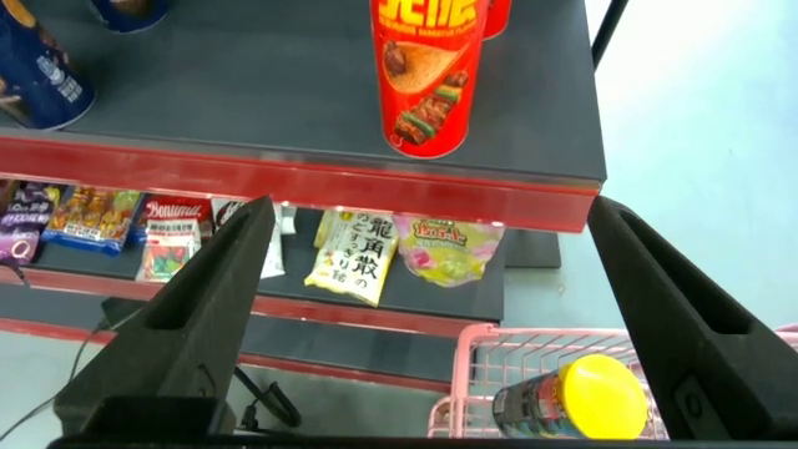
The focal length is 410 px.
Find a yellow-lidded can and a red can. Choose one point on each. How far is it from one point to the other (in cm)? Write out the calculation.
Yellow-lidded can: pixel (582, 400), depth: about 33.1 cm
Red can: pixel (428, 31), depth: about 19.6 cm
Gap across the image: about 26.8 cm
Depth gap = 33.1 - 19.6 = 13.5 cm
Straight-line distance = sqrt(gap across the image^2 + depth gap^2) = sqrt(26.8^2 + 13.5^2) = 30.0 cm
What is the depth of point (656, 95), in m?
1.579
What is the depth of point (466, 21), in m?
0.195
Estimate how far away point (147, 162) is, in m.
0.330
